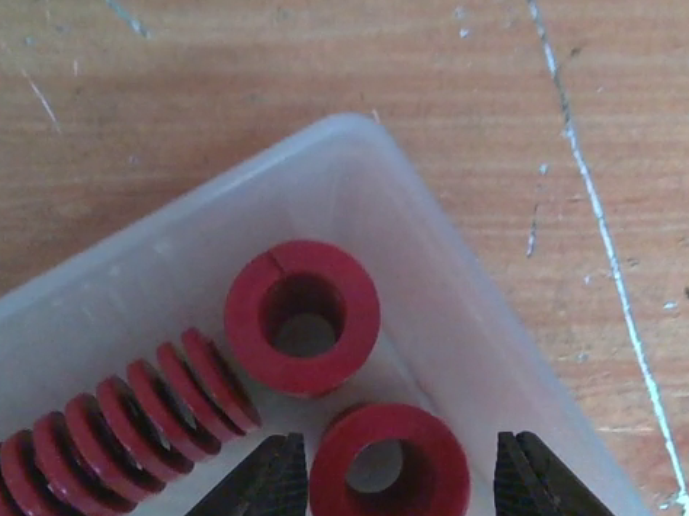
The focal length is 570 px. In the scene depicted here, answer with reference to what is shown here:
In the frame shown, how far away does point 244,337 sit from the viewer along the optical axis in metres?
0.11

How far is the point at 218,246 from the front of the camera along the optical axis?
16.8cm

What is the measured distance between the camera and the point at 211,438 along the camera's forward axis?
13.0cm

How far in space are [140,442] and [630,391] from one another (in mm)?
132

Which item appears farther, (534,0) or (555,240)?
(534,0)

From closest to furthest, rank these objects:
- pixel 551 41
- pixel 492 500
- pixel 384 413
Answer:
pixel 384 413 → pixel 492 500 → pixel 551 41

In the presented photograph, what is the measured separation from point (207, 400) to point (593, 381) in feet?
0.36

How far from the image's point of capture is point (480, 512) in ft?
0.49

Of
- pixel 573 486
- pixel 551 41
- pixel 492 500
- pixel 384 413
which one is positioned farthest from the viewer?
pixel 551 41

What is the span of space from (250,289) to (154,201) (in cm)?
7.5

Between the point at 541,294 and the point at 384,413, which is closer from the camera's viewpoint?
the point at 384,413

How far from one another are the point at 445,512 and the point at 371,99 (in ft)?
0.41

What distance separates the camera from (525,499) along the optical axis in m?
0.07

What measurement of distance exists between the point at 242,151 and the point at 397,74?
2.19 inches

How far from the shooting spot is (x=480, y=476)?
0.15 meters

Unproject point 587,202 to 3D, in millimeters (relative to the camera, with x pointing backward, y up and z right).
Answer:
(-174, 18, 77)

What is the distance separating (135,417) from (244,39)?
12.0 centimetres

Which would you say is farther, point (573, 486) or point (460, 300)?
point (460, 300)

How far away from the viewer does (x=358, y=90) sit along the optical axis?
0.18 meters

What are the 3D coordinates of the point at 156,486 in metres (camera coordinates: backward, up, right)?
(-0.128, -0.050, -0.041)

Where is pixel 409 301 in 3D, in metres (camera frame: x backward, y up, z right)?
(-0.165, -0.013, 0.019)

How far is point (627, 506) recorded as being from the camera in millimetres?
152

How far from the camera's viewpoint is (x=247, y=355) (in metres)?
0.11
